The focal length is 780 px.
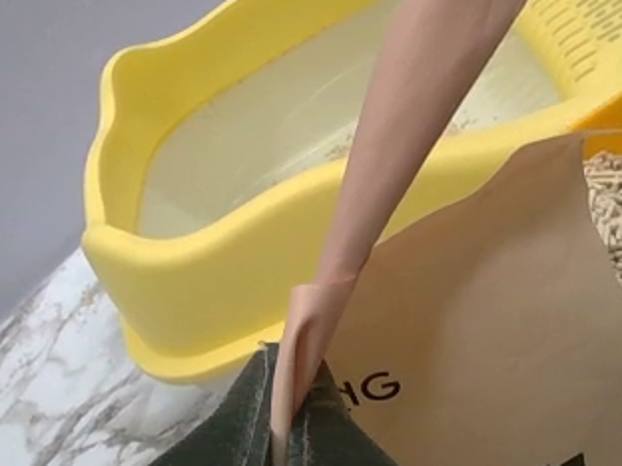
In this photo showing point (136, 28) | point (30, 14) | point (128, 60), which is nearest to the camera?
point (128, 60)

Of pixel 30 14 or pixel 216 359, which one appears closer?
pixel 216 359

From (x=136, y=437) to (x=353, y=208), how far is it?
46.9cm

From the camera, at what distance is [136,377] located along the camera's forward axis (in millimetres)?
574

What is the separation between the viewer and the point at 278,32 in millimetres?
574

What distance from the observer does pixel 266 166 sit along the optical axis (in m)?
0.636

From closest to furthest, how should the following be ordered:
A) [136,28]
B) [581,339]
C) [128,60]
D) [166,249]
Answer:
1. [581,339]
2. [166,249]
3. [128,60]
4. [136,28]

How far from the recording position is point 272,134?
627mm

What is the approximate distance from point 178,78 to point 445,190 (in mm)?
280

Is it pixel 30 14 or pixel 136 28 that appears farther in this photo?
pixel 136 28

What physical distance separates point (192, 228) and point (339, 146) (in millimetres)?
133

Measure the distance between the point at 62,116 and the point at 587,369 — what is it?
2.050 feet

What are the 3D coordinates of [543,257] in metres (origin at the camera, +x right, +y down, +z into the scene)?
(0.044, 0.005, 0.145)

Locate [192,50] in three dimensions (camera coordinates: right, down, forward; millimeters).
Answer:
(-84, -129, 564)

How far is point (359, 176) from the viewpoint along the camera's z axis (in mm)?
103

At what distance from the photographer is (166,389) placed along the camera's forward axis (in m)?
0.549

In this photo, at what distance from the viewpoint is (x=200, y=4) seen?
72.9 cm

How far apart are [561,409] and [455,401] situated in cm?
2.5

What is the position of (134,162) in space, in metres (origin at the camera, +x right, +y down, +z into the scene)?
(-0.124, -0.049, 0.555)

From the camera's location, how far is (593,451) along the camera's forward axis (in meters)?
0.168

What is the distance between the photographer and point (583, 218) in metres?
0.143

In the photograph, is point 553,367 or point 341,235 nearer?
point 341,235

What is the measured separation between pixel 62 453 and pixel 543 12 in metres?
0.440
